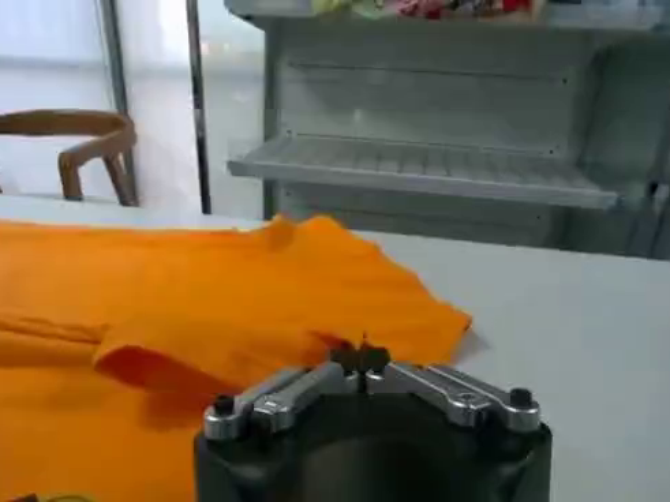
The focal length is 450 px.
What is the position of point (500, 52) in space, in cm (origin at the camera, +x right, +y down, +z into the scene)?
(45.0, -54.0, 122.4)

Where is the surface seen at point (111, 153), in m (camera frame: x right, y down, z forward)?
(-0.676, -0.294, 1.382)

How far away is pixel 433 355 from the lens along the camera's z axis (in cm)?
30.1

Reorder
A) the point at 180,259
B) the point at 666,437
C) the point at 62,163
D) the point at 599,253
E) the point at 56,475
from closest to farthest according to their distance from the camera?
1. the point at 56,475
2. the point at 666,437
3. the point at 180,259
4. the point at 599,253
5. the point at 62,163

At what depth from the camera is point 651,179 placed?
86.3cm

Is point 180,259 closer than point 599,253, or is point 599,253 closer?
point 180,259

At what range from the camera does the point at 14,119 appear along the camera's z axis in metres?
1.568

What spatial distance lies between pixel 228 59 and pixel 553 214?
1.032 meters

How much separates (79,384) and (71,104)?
1929 millimetres

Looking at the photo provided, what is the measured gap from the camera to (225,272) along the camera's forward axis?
1.352 feet

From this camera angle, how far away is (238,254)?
0.449 metres

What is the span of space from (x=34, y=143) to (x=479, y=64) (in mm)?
1753

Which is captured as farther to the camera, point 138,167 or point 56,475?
point 138,167

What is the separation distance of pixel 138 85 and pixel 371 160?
3.532 feet

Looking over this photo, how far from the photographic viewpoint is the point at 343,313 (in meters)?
0.350

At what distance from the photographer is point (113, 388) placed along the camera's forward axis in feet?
0.864

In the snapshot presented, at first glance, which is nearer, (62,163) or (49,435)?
(49,435)

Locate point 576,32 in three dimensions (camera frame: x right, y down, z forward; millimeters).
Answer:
(536, -485, 989)

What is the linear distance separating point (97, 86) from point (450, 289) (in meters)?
1.846

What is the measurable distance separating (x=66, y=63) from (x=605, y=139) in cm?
189.1

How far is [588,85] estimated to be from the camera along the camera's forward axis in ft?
3.924

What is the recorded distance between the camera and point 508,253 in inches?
18.87

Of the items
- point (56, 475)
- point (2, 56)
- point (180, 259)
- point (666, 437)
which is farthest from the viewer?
point (2, 56)
